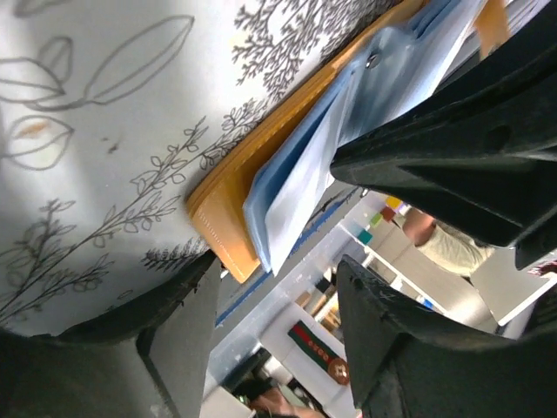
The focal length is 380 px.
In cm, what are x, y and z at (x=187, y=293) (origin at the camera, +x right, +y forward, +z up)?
(-2.4, 9.8, -2.2)

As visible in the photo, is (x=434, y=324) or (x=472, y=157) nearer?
(x=434, y=324)

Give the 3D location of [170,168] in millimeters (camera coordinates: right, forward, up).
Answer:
(-23, 81, 9)

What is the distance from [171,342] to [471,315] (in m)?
4.236

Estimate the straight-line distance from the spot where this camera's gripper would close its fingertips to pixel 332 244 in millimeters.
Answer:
301

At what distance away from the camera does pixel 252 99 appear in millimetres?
90

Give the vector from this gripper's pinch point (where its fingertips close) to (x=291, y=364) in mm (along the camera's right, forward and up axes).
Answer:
(18, 345, -186)

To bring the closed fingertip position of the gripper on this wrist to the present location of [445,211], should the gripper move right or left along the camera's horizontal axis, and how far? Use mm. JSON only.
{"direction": "right", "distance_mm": 71}

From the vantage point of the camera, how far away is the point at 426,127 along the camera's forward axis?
0.133 m

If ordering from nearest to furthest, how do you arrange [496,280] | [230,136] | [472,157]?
[230,136], [472,157], [496,280]

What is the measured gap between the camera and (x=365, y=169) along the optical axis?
15.4 cm

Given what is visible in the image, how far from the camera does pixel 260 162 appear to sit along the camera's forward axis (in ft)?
0.358

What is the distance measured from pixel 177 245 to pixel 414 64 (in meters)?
0.107

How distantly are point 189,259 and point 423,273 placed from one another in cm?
430.5

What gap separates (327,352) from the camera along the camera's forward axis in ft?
1.578

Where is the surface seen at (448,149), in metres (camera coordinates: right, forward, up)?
(0.055, 0.120, 0.019)

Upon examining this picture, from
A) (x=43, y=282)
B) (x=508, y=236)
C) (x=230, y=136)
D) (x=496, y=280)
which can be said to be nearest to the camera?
(x=43, y=282)

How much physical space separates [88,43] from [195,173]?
4.5 centimetres

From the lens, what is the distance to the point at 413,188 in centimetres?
16.0

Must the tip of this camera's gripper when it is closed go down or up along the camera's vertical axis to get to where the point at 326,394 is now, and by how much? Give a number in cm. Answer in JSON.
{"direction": "down", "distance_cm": 21.8}

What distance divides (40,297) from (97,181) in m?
0.029

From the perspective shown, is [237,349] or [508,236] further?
[237,349]

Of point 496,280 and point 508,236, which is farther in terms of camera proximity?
point 496,280

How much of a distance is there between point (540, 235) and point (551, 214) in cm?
1.5

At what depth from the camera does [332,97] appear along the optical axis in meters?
0.115

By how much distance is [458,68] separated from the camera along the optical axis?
12.65 inches

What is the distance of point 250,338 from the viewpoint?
41.6 cm
